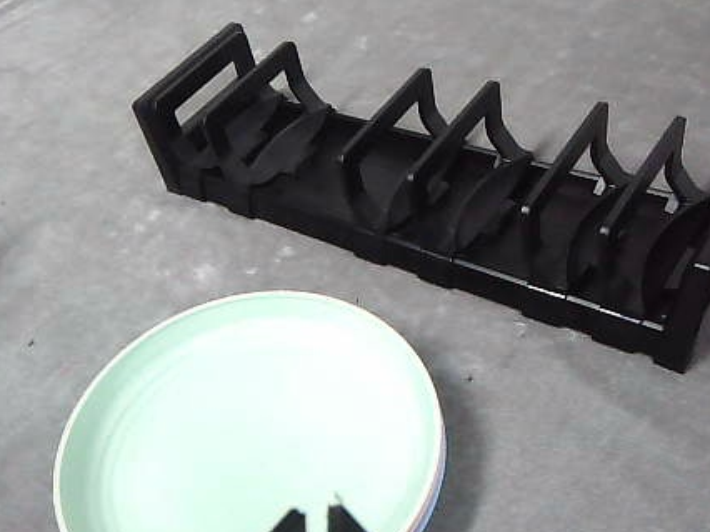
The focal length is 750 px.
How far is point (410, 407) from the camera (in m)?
0.403
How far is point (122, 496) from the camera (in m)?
0.408
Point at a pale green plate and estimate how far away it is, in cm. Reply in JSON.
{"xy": [257, 406], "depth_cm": 43.6}
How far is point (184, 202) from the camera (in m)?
0.588
